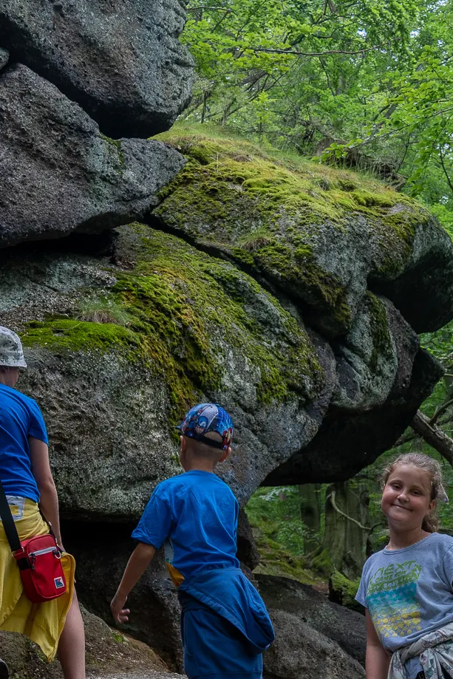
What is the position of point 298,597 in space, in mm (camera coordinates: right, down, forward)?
(994, 3574, 12435)

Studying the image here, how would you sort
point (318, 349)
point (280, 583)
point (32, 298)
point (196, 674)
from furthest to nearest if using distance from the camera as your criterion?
1. point (280, 583)
2. point (318, 349)
3. point (32, 298)
4. point (196, 674)

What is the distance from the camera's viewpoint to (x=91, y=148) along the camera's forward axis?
847 centimetres

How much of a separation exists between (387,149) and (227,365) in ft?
29.2

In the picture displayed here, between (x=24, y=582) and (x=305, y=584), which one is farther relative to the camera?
(x=305, y=584)

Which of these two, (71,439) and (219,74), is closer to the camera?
(71,439)

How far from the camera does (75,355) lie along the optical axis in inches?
284

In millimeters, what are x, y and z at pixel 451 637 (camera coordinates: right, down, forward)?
(988, 1310, 3923)

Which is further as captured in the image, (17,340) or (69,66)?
(69,66)

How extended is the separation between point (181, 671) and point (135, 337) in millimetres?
2891

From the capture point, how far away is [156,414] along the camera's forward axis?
24.8 feet

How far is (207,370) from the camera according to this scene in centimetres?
833

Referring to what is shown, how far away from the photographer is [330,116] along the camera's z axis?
51.4 ft

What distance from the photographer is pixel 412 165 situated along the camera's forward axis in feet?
56.6

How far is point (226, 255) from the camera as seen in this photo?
9917mm

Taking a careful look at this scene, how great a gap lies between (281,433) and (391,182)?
6.43 m

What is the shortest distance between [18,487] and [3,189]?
373cm

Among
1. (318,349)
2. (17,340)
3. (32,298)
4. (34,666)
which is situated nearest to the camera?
(17,340)

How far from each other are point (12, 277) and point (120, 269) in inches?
44.7

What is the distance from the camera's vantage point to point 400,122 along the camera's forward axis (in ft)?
39.9

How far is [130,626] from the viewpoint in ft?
25.9

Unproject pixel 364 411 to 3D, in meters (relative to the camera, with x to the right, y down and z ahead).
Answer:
(1.66, 0.89, 11.08)

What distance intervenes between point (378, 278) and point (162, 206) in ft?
9.25
